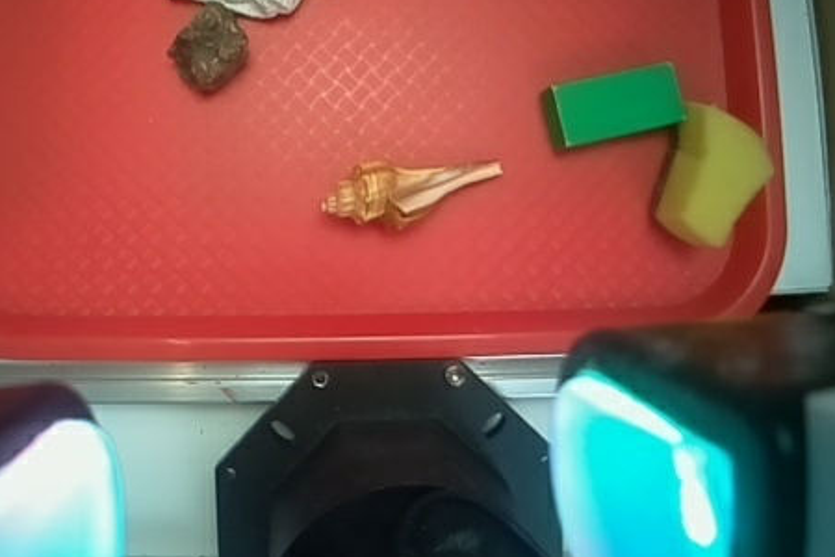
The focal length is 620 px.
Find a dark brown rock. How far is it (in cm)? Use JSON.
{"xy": [208, 49], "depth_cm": 27.4}
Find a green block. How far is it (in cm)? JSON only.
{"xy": [616, 104], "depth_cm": 27.9}
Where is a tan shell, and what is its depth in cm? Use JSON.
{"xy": [407, 190], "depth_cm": 27.0}
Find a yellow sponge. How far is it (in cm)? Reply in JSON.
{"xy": [709, 175], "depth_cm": 26.9}
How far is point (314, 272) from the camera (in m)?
0.280
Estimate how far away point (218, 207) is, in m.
0.279
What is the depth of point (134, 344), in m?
0.264
